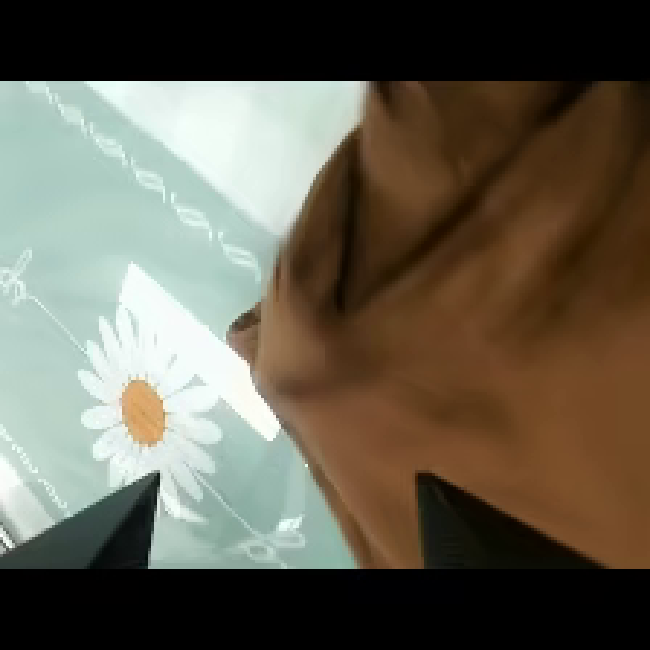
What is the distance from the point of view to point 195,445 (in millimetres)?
365

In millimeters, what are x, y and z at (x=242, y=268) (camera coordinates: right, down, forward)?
(-19, -44, 315)

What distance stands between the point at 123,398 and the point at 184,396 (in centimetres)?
5.7

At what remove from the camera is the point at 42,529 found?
499 mm

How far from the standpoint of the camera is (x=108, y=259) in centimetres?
37.9

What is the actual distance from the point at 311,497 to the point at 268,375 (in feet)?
0.206

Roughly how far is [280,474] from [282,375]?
0.176ft

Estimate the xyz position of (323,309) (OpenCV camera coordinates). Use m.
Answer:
(0.018, -0.023, 0.290)

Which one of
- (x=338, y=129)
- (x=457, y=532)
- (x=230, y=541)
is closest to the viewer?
(x=457, y=532)

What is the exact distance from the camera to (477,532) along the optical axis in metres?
0.152

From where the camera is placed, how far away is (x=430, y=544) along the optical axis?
183 mm

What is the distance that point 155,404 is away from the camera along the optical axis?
1.250 ft

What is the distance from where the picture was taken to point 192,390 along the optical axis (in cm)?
35.6

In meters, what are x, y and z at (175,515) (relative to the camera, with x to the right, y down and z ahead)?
(-0.063, 0.090, 0.390)

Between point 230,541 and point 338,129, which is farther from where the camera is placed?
point 230,541

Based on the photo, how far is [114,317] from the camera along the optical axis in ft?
1.268

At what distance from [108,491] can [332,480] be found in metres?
0.186

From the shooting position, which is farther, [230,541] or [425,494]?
[230,541]

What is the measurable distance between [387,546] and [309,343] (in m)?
0.100

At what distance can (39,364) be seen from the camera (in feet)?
1.486

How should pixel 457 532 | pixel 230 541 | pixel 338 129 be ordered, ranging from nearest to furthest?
1. pixel 457 532
2. pixel 338 129
3. pixel 230 541

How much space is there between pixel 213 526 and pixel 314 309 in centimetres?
15.0

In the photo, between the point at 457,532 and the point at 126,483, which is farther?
the point at 126,483
